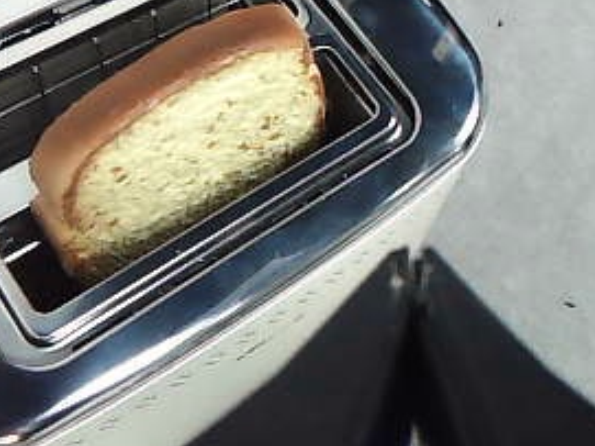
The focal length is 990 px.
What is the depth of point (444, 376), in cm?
9.5
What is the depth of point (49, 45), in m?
0.375
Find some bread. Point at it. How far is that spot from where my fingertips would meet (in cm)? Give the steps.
Where the fingertips would meet: at (419, 320), depth: about 12.3 cm
Bread: at (222, 106), depth: about 35.0 cm
Ahead = object depth - fingertip depth = 35.0 - 12.3 = 22.7 cm
Right of the fingertips: about -6.8 cm
Down from the fingertips: about -2.1 cm
Total distance = sqrt(ahead^2 + right^2 + down^2) = sqrt(22.7^2 + (-6.8)^2 + (-2.1)^2) = 23.8 cm
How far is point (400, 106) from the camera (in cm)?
39.1
